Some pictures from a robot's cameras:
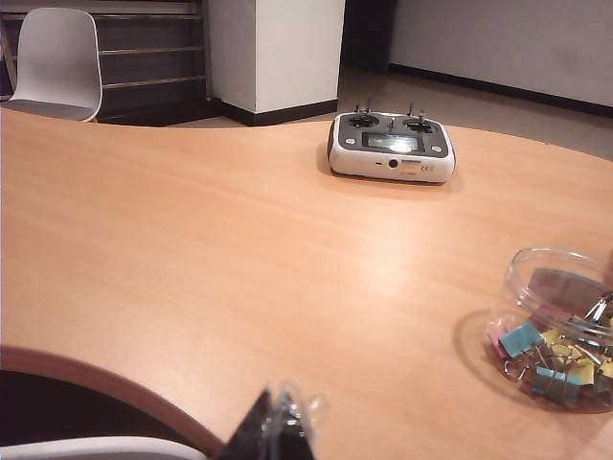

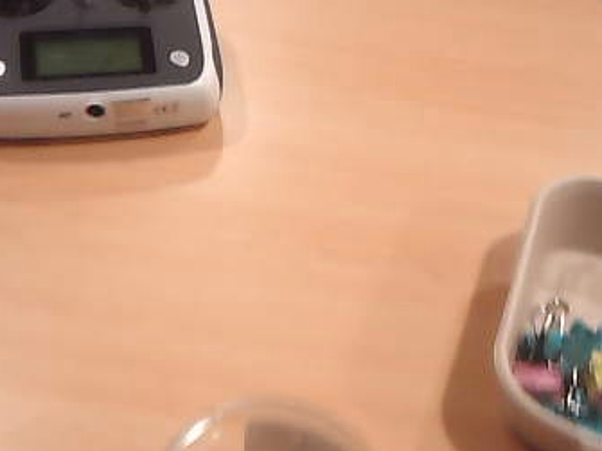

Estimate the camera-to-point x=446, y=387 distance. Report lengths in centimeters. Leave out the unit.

44.0

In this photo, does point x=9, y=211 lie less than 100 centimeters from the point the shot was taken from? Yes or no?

yes

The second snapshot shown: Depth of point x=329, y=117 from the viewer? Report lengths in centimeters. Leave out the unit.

59.5

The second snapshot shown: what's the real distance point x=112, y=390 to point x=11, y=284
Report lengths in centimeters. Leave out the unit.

9.7

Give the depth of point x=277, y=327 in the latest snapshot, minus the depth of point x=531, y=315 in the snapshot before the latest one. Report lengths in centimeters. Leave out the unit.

16.8

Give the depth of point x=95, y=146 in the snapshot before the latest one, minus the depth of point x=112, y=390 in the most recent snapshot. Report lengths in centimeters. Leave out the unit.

21.7

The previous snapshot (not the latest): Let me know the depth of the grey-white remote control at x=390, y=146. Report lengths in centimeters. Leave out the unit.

59.4

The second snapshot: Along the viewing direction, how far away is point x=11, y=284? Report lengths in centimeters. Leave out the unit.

46.6

